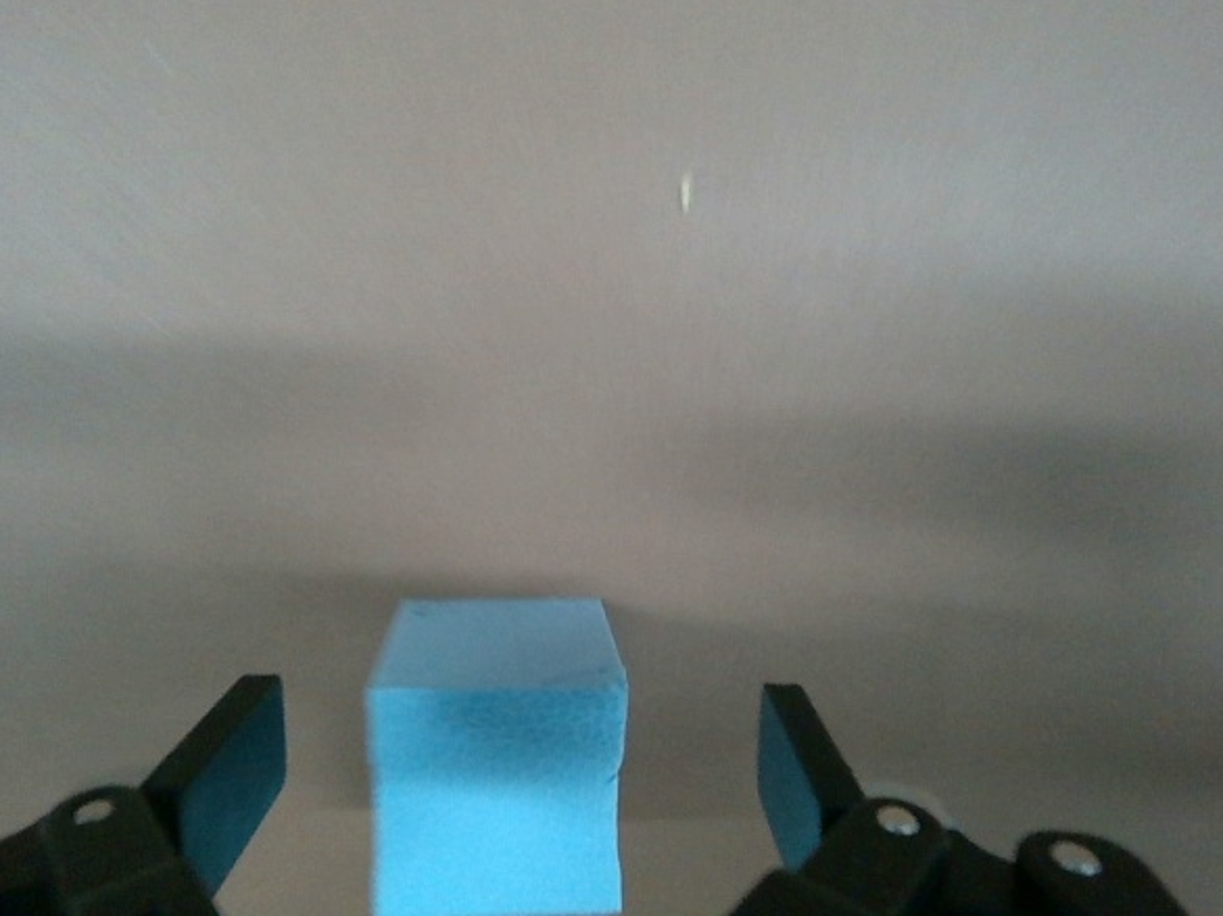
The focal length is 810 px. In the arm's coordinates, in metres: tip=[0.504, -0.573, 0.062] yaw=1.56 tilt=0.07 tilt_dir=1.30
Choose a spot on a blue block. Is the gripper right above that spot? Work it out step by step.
Blue block: pixel (497, 770)
Spot straight below the gripper: (523, 697)
Offset right in the image ≈ -0.007 m
Offset up in the image ≈ -0.017 m
Image right, in the arm's axes = (cos(yaw), sin(yaw)) = (cos(1.56), sin(1.56)) = (0.011, 1.000)
Image up, in the arm's axes = (-sin(yaw), cos(yaw)) = (-1.000, 0.011)
Move = offset right × image right + offset up × image up = -0.007 × (0.011, 1.000) + (-0.017) × (-1.000, 0.011) = (0.017, -0.007) m
Goal = tip + move = (0.504, -0.573) + (0.017, -0.007) = (0.521, -0.580) m
Length of the move = √(0.017² + (-0.007)²) = 0.018 m
Lined up (within 0.02 m)? 0.018 < 0.02, so yes
